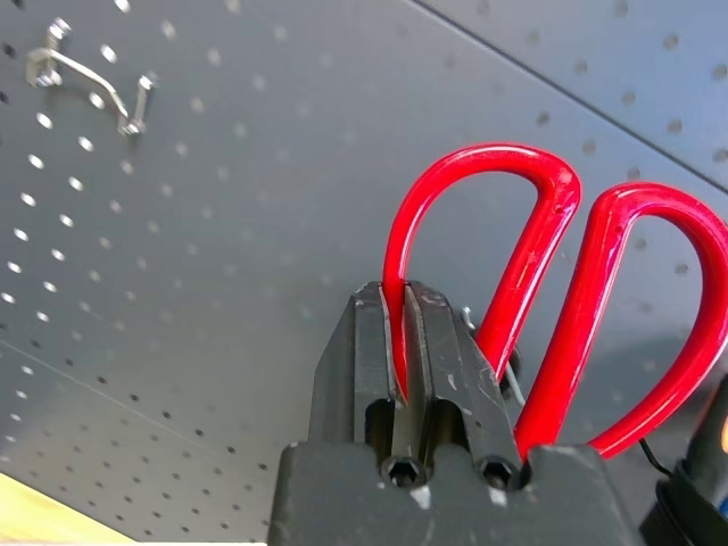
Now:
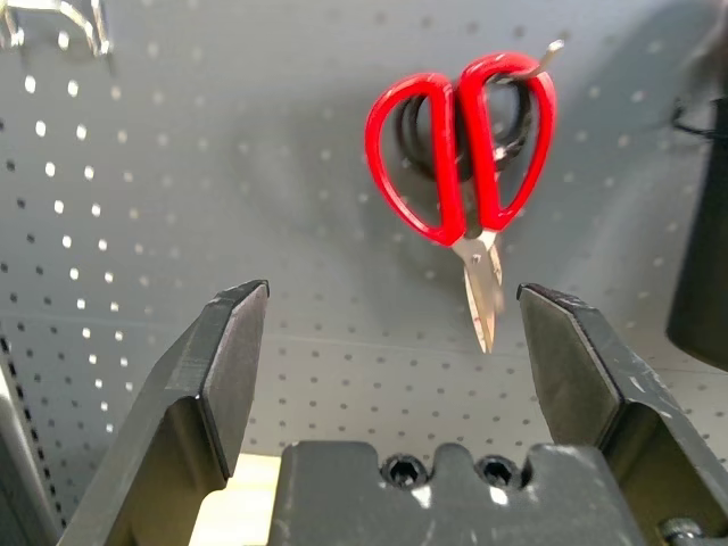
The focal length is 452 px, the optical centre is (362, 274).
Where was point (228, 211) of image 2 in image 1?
[192, 313]
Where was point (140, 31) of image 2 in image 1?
[177, 129]
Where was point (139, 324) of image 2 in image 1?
[58, 368]
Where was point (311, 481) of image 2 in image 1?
on the gripper
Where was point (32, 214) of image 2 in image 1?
out of view
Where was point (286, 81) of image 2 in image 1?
[297, 233]
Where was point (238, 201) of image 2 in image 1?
[205, 310]
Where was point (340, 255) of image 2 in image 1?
[283, 396]
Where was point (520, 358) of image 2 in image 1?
out of view
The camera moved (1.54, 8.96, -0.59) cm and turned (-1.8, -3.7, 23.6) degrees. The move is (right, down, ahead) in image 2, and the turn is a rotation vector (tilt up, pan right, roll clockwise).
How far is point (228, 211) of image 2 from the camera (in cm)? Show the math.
In image 1: (192, 313)
Lens distortion: small
Without the rotation = (192, 313) rotated by (1.8, 3.7, -23.6) degrees = (250, 356)
Disparity in y = 356 - 211 = 145 px
Pixels from centre = 356 - 274 = 82 px
Depth = (focal length * move down - pixels from centre * move ahead) / disparity = (452 * 8.96 - 82 * (-0.59)) / 145 = (4049.92 - (-48.38)) / 145 = 4098.3 / 145 = 28.3 cm
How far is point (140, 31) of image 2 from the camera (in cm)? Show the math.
In image 1: (177, 129)
Lens distortion: small
Without the rotation = (177, 129) rotated by (1.8, 3.7, -23.6) degrees = (164, 197)
Disparity in y = 197 - 31 = 166 px
Pixels from centre = 197 - 274 = -77 px
Depth = (focal length * move down - pixels from centre * move ahead) / disparity = (452 * 8.96 - (-77) * (-0.59)) / 166 = (4049.92 - 45.43) / 166 = 4004.49 / 166 = 24.1 cm
